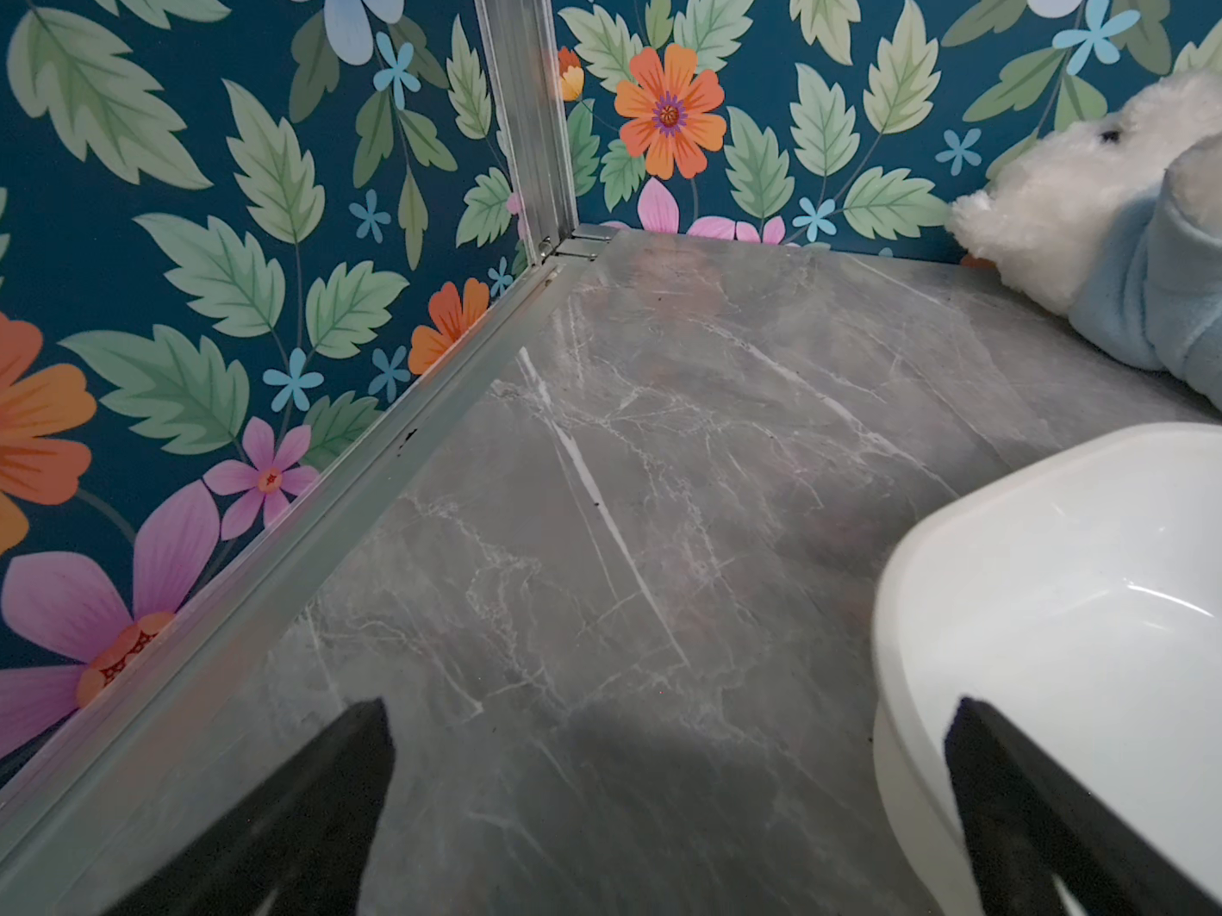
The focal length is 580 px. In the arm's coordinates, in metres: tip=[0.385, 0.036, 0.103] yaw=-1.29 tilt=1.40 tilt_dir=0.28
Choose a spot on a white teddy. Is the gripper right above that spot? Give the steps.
White teddy: at (1220, 269)
Where the gripper would land: (688, 910)
Gap right in the image ~ 0.204 m
Gap up in the image ~ 0.156 m
Image right, in the arm's axes = (cos(yaw), sin(yaw)) = (cos(-1.29), sin(-1.29)) = (0.277, -0.961)
Image up, in the arm's axes = (-sin(yaw), cos(yaw)) = (0.961, 0.277)
Move = gap right * image right + gap up * image up = 0.204 * (0.277, -0.961) + 0.156 * (0.961, 0.277) = (0.206, -0.153) m
Goal = tip + move = (0.385, 0.036) + (0.206, -0.153) = (0.591, -0.117) m
Length of the move = sqrt(0.206**2 + (-0.153)**2) = 0.257 m
Lined up (within 0.02 m)? 0.257 >= 0.02, so no
